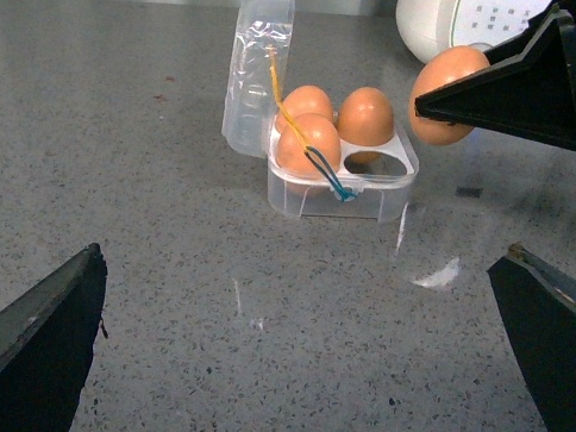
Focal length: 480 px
> Left/right offset of the egg near (456, 62) with respect to the end effector (inches)? Use a full sentence.
The arm's lateral step to align the jaws with the egg near (456, 62) is 4.0in right.
> how far do I still have to push forward to be even with the egg near (456, 62)
In inches, please. Use a full sentence.
Measured along the approach axis, the fingertips are short of the egg near (456, 62) by 6.9in.
